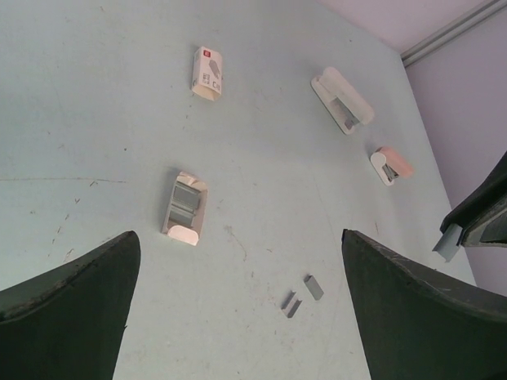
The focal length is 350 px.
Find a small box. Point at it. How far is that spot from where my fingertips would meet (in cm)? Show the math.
Where the fingertips would meet: pixel (240, 239), depth ≈ 14.9 cm
Small box: pixel (207, 73), depth ≈ 38.4 cm
Ahead = object depth - fingertip depth = 38.4 - 14.9 = 23.5 cm
Right of the fingertips ≈ -3.9 cm
Down from the fingertips ≈ -15.3 cm
Total distance = √(ahead² + right² + down²) = √(23.5² + (-3.9)² + (-15.3)²) = 28.3 cm
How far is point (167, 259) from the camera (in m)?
0.307
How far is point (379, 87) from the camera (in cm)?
71.2
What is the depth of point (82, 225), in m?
0.271
